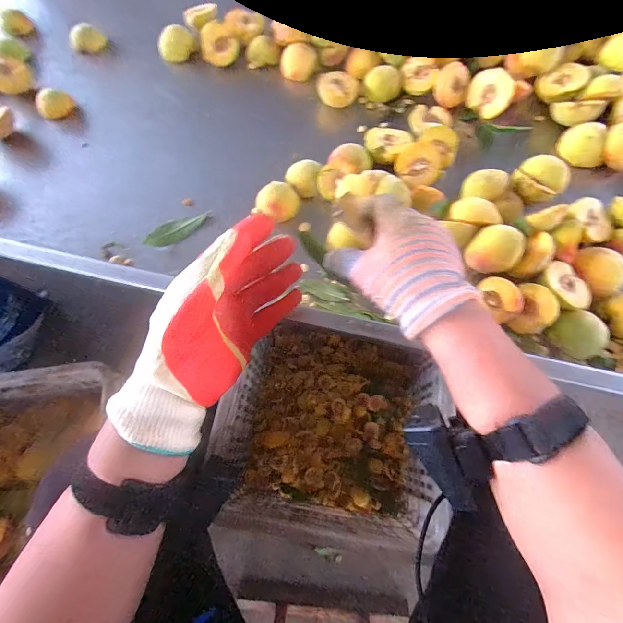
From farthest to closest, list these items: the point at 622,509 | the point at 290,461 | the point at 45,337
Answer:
the point at 45,337, the point at 290,461, the point at 622,509

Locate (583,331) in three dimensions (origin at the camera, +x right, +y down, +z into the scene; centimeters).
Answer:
(31.8, 2.3, 39.0)

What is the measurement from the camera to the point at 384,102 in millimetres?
561

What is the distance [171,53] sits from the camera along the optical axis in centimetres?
62.2

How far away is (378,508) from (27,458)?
658mm

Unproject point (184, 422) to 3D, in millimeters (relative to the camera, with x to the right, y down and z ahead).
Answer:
(-98, 86, 257)

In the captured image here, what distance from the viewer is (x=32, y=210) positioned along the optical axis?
1.697 ft

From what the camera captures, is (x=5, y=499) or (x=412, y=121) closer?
(x=412, y=121)

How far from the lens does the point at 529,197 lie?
1.488ft

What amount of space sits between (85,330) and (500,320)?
1.16 meters

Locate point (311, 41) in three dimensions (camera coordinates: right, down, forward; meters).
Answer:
(0.000, -0.470, 0.579)

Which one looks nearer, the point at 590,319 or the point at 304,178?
the point at 590,319

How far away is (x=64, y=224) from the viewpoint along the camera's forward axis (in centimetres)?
49.7

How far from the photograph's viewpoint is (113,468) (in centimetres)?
23.3

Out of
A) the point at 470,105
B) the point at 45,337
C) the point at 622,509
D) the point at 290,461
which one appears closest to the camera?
the point at 622,509

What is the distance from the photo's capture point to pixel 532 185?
446 mm

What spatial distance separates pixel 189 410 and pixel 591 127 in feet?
2.12

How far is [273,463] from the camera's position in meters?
0.68

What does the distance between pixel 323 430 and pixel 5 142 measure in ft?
2.48

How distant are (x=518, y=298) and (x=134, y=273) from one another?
0.49m

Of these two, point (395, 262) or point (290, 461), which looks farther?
point (290, 461)

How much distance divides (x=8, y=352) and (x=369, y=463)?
911 mm

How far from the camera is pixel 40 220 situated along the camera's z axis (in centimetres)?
51.7
